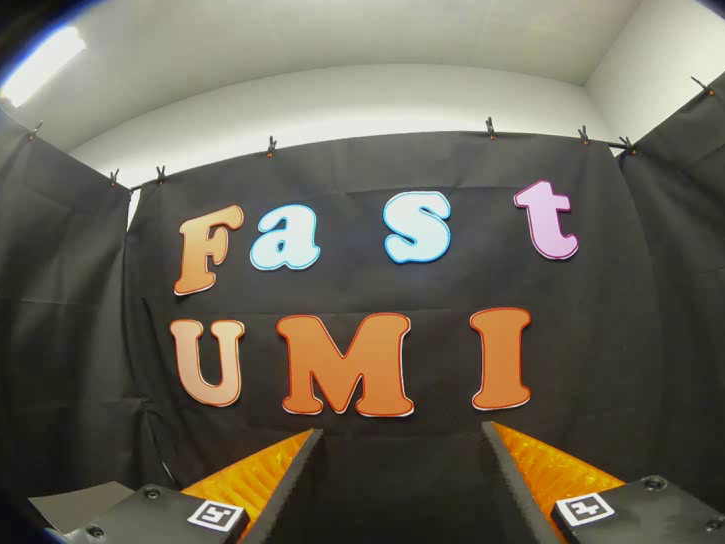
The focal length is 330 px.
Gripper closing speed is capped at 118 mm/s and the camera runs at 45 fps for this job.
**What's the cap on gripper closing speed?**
118 mm/s

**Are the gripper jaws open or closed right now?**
The jaws are open, with a clear gap between them.

**Which one is less deep in the scene, pixel (369, 234) or pixel (475, 297)? Answer in JSON.**
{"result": "pixel (475, 297)"}

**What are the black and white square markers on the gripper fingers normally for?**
Visual tracking of the fingers

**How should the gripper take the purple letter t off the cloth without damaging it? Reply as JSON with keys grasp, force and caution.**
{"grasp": "pinch the letter by its edges", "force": "light", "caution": "peel it away slowly so the letter doesn't bend and the cloth isn't pulled down"}

**what is distance of pixel (428, 254) to the camera
[cm] Answer in JSON.**
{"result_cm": 92.3}

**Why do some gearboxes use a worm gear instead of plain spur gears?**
A worm gear gives a large speed reduction in a compact space and often resists being driven backwards.

**Is it pixel (580, 105) or the black cloth booth wall near (655, 328) that's farther from the camera? Answer in JSON.**
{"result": "pixel (580, 105)"}

